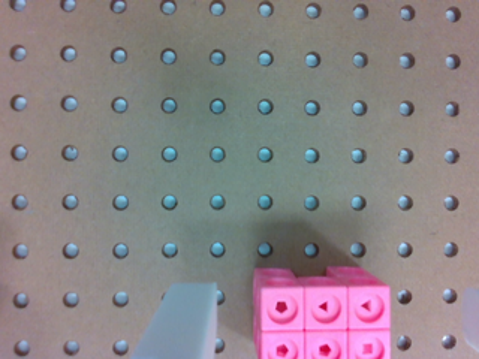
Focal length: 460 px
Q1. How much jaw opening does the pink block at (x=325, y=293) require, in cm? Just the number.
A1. 1.8

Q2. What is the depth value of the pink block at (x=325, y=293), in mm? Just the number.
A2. 195

